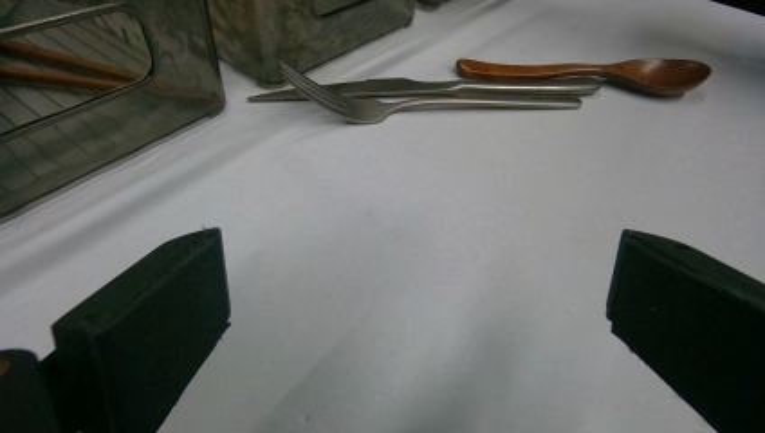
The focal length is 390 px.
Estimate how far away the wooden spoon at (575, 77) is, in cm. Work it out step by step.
True size: about 16.9 cm
Edge pixels: (464, 77), (708, 77)
Apparent size = 708 - 464 = 244 px
Distance from the camera = focal length * true size / apparent size = 390 * 16.9 / 244 = 27.0 cm
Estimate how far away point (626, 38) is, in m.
0.339
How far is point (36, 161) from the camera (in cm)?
14.7
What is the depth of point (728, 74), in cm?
31.5
